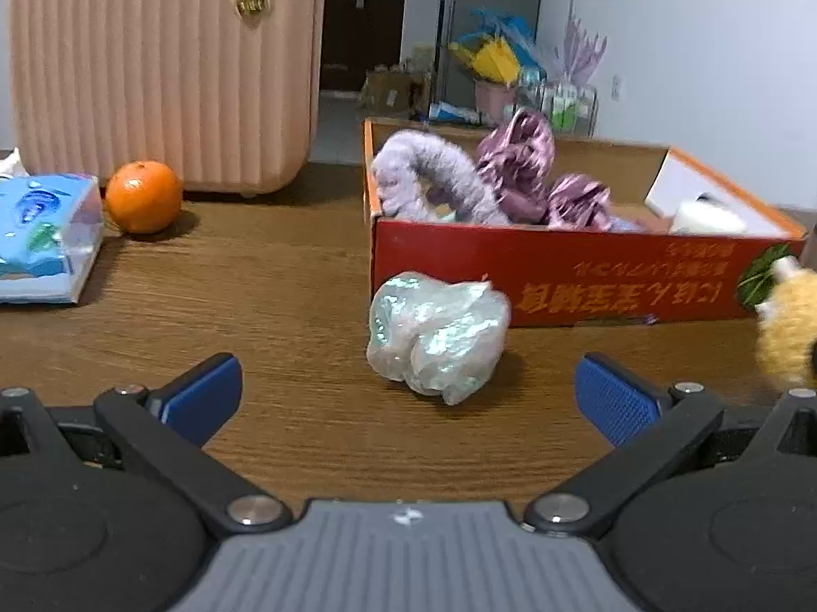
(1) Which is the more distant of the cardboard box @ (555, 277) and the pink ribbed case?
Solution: the pink ribbed case
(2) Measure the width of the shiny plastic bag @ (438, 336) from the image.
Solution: about 6.2 centimeters
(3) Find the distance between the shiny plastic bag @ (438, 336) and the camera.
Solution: about 22.6 centimeters
